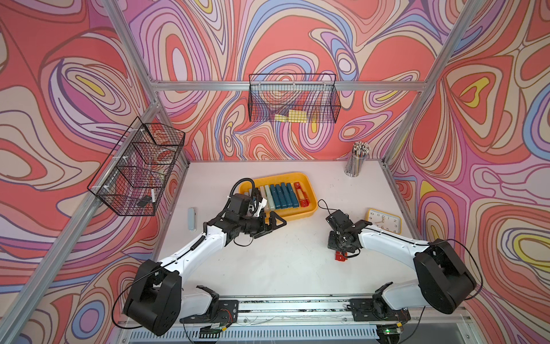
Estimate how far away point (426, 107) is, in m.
0.945
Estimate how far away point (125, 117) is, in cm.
78.2
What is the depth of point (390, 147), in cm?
122.2
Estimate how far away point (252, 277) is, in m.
0.850
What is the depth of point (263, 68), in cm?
88.5
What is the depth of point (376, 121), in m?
1.081
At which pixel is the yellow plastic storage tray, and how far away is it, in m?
(308, 181), 1.057 m
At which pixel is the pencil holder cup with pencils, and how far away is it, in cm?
(360, 150), 102.6 cm
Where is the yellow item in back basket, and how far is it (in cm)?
(292, 114), 92.5 cm
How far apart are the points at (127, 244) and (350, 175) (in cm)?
106.9
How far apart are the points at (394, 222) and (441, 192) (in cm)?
21.7
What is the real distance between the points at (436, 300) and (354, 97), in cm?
84.5
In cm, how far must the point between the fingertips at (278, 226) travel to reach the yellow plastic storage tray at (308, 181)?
34.1
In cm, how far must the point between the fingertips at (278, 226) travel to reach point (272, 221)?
10.2
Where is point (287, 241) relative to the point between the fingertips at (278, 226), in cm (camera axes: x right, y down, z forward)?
4.0, 9.0, 11.7
